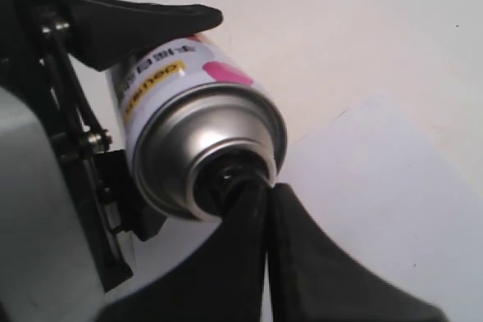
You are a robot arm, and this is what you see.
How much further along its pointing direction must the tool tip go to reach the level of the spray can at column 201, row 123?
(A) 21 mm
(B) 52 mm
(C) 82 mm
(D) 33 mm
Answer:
(D) 33 mm
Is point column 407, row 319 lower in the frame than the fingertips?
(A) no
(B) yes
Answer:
(B) yes
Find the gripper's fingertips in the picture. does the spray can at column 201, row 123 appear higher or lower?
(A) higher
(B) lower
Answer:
(A) higher
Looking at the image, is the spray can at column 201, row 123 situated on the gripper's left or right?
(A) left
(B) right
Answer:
(A) left
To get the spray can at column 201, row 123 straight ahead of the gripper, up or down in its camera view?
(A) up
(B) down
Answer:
(A) up
